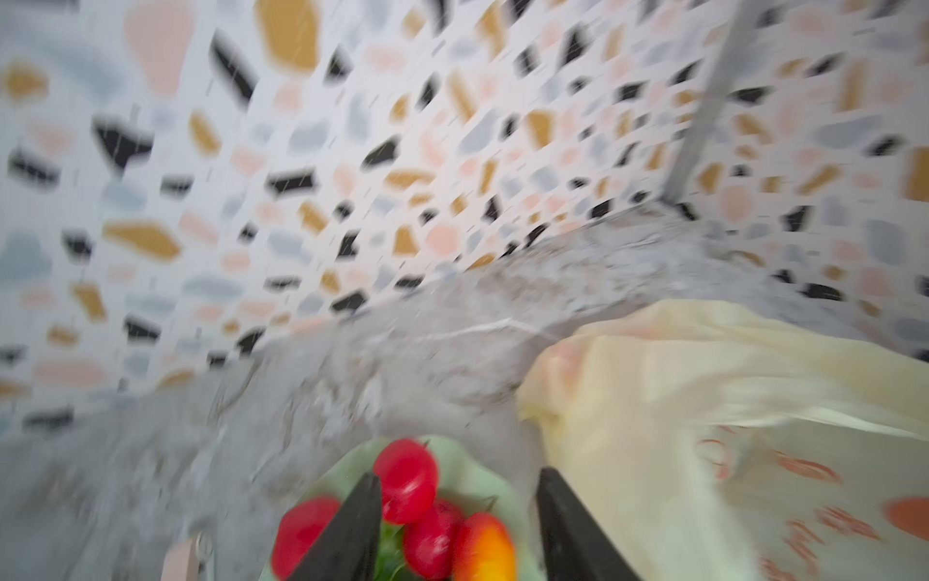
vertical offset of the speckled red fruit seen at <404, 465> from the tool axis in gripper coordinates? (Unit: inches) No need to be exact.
Shift 6 inches down.
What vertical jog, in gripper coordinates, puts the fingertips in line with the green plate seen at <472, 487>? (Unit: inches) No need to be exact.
Move the gripper 7 inches down.
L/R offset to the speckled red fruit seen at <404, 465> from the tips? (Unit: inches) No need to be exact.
2 inches to the left, more or less.
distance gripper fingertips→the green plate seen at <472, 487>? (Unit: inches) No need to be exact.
9 inches.
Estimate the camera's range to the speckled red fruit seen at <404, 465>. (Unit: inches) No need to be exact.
Looks like 11 inches.
